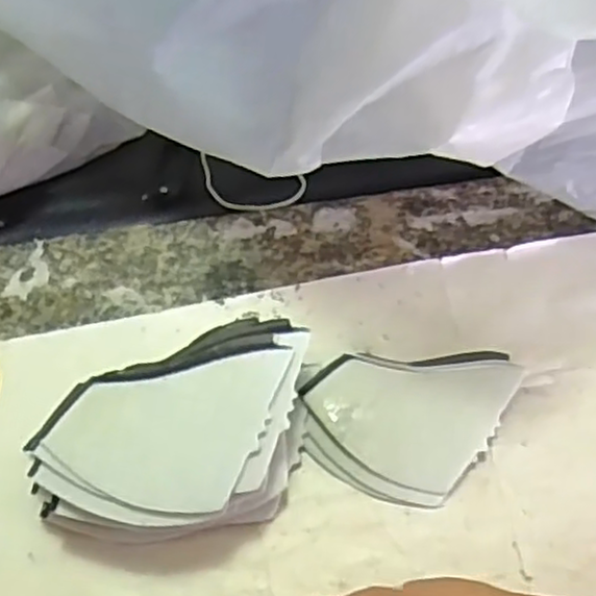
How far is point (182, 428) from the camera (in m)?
0.28
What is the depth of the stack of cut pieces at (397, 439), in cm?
32.7
